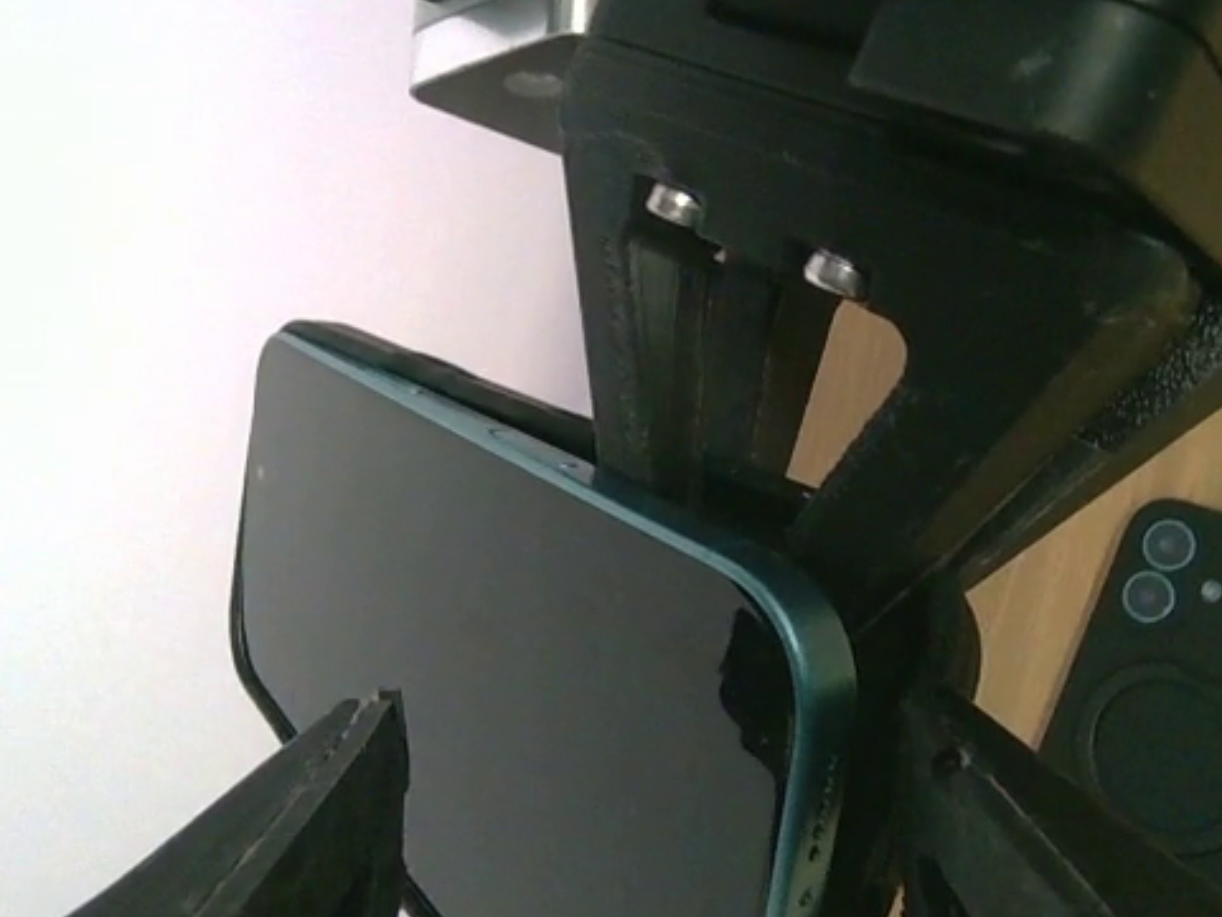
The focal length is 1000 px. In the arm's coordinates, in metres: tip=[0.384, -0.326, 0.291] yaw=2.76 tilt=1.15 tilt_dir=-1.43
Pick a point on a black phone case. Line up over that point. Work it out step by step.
Black phone case: pixel (1208, 704)
Where the gripper would land: (693, 761)
Gap right in the picture ≈ -0.043 m, ignoring height (the point only appears right of the landing spot because of the viewpoint)
Gap up in the picture ≈ 0.038 m
Picture right, in the arm's axes = (cos(yaw), sin(yaw)) = (cos(2.76), sin(2.76)) = (-0.928, 0.372)
Picture up, in the arm's axes = (-sin(yaw), cos(yaw)) = (-0.372, -0.928)
Move = gap right × picture right + gap up × picture up = -0.043 × (-0.928, 0.372) + 0.038 × (-0.372, -0.928) = (0.026, -0.051) m
Target = tip + move = (0.384, -0.326) + (0.026, -0.051) = (0.410, -0.377) m
Length of the move = √(0.026² + (-0.051)²) = 0.057 m
Lined up already (within 0.02 m)? 0.057 ≥ 0.02, so no
